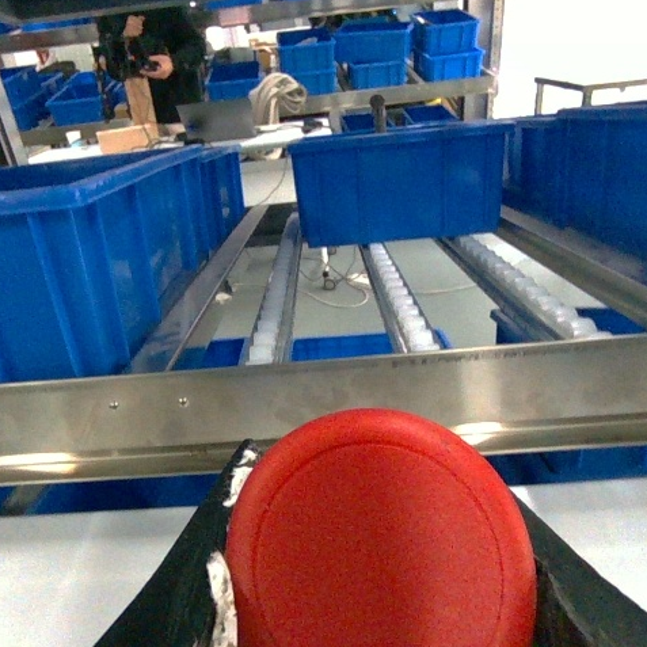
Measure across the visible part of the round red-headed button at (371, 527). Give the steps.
Physical span ≈ 3.7 cm
Opposite edges: (229, 527), (525, 527)
Span in pixels = 525 − 229 = 296 px
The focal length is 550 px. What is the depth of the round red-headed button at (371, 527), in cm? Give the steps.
Distance = focal length × physical span ÷ span in pixels = 550 × 3.7 ÷ 296 = 6.9 cm
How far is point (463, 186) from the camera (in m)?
0.85
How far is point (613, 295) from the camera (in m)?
0.58
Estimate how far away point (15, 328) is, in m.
0.44
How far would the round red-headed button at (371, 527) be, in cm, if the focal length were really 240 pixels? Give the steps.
Distance = focal length × physical span ÷ span in pixels = 240 × 3.7 ÷ 296 = 3.0 cm
